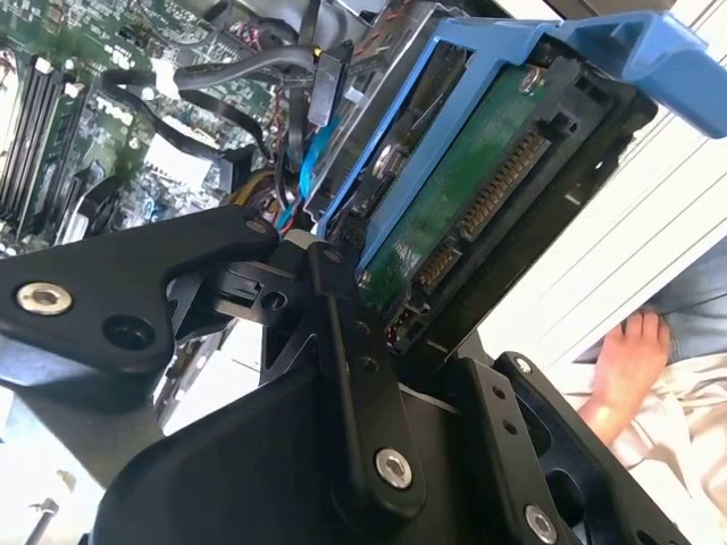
Of the spot at pixel (58,316) and the disk at pixel (477,193), which is a longer way from the camera? The disk at pixel (477,193), it's more distant.
What is the depth value of the spot at pixel (157,97)? Somewhere near 324 millimetres.
Which one is less deep in the scene, the spot at pixel (444,200) or the spot at pixel (678,442)? the spot at pixel (444,200)
Distance of the disk at pixel (477,193) relative to the spot at pixel (444,200)? Approximately 12 millimetres.
What's the distance from my viewpoint to the spot at pixel (519,80)? About 97 millimetres from the camera.
Is the spot at pixel (27,60) at a shallower depth than the spot at pixel (201,307)? no
Measure the straight-line distance from the spot at pixel (58,316) to the spot at pixel (519,80). Straight line: 97 millimetres.
